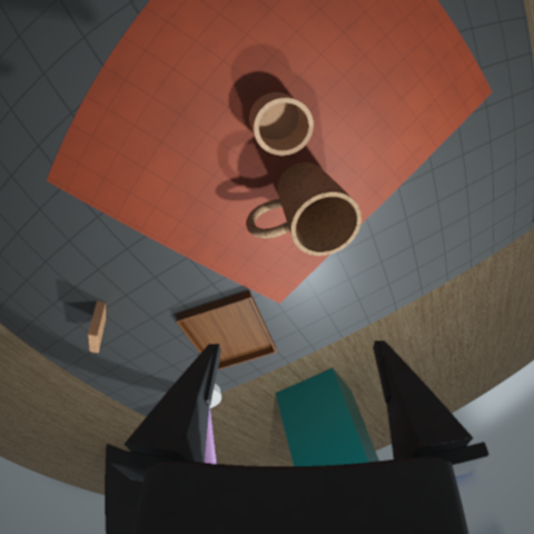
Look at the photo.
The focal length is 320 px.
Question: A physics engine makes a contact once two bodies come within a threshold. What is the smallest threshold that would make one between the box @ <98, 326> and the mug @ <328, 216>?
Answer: 248 millimeters

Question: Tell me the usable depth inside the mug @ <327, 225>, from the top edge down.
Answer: 88 millimeters

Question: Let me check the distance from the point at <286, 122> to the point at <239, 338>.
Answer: 347 millimeters

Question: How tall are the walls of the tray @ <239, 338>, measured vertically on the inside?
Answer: 14 millimeters

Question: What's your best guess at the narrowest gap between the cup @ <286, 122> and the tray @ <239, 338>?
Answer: 214 millimeters

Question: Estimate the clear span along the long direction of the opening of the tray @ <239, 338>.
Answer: 139 millimeters

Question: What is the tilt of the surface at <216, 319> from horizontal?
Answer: 0°

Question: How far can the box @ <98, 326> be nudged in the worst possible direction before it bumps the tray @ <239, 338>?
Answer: 109 millimeters

